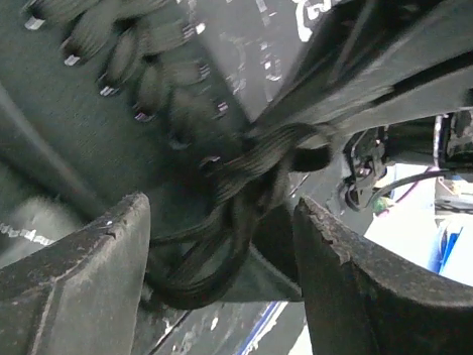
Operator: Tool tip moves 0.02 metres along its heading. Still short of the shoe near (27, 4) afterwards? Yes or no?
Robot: Yes.
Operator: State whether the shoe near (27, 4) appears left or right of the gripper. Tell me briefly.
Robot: With the gripper as reference, the shoe near (27, 4) sits to the left.
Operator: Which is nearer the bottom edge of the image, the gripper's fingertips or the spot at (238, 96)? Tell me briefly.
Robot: The gripper's fingertips are closer to the bottom edge than the spot at (238, 96).
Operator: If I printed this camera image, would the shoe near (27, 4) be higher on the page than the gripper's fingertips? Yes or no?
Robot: Yes.
